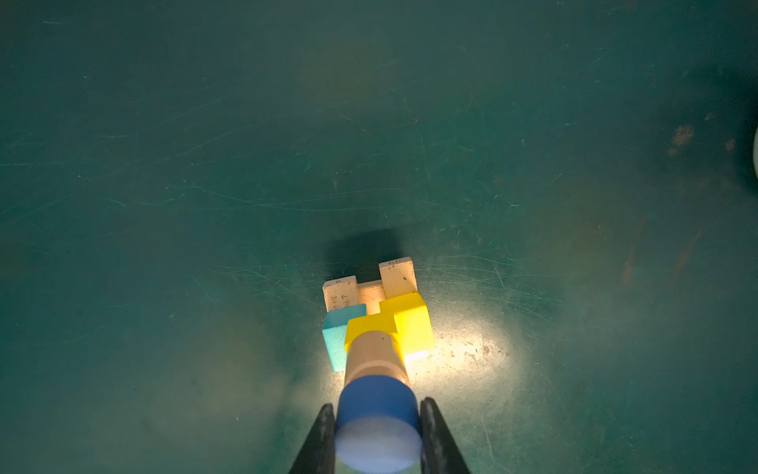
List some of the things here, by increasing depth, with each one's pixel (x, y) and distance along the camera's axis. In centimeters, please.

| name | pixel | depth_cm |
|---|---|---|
| natural wooden cylinder | [363, 350] | 13.1 |
| teal wooden block | [334, 329] | 17.4 |
| yellow wooden block | [405, 318] | 17.5 |
| natural wooden block | [341, 293] | 20.0 |
| natural wooden block | [398, 278] | 20.0 |
| natural wooden block | [370, 294] | 20.8 |

